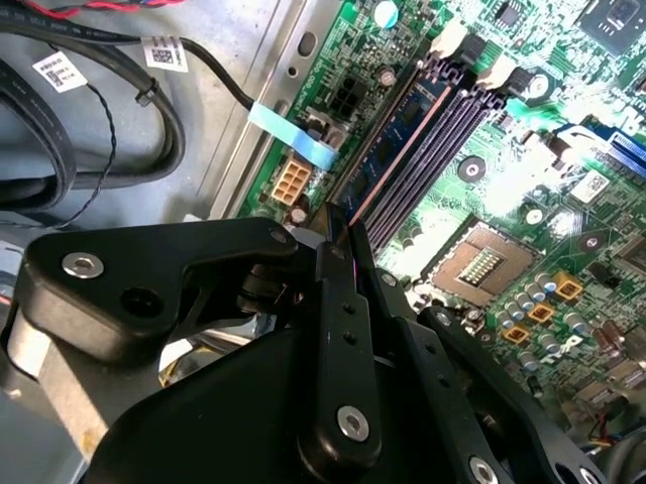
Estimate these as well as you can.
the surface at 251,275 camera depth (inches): 4.1
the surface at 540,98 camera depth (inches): 6.1
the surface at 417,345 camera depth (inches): 3.5
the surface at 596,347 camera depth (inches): 9.1
